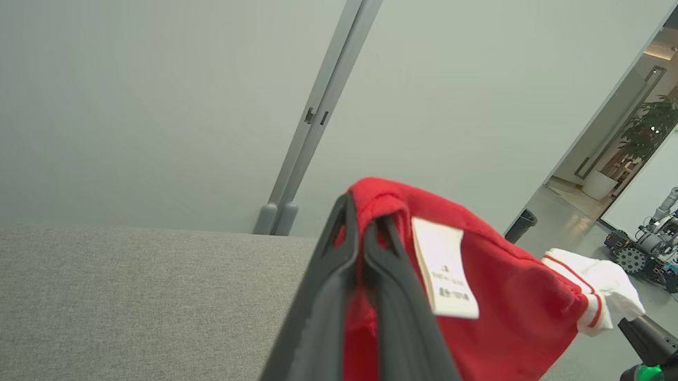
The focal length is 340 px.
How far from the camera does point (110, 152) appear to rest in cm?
60.8

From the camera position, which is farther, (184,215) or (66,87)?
(184,215)

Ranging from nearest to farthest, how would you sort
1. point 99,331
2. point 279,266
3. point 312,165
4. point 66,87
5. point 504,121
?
1. point 99,331
2. point 279,266
3. point 66,87
4. point 312,165
5. point 504,121

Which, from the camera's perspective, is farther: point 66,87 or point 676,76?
point 676,76

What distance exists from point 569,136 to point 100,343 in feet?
4.401

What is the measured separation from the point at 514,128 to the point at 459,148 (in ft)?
0.660

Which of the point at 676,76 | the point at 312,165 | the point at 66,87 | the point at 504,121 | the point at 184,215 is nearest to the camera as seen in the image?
the point at 66,87

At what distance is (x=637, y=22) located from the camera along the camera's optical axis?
0.950 meters

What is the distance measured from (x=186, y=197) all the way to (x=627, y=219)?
4.141 meters

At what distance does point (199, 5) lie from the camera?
54.1 cm

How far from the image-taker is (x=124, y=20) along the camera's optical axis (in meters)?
0.515

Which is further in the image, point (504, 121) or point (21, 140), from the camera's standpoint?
point (504, 121)

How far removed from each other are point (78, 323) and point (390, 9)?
69.4 cm

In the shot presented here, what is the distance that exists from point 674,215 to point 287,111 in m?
3.259

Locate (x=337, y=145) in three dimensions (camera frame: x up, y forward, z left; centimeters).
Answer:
(10.8, 80.2, 0.3)

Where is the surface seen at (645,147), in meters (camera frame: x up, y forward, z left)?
(0.468, 3.450, -3.311)

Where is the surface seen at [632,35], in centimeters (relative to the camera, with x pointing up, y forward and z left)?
(47.9, 97.4, -90.4)

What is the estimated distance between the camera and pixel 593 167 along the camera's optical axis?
3864mm

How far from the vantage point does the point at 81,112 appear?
0.560m

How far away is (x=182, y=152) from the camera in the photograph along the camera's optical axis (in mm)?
661

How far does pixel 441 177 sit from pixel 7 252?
3.057 ft

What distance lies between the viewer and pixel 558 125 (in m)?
1.072

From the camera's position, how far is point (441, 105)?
0.849 m
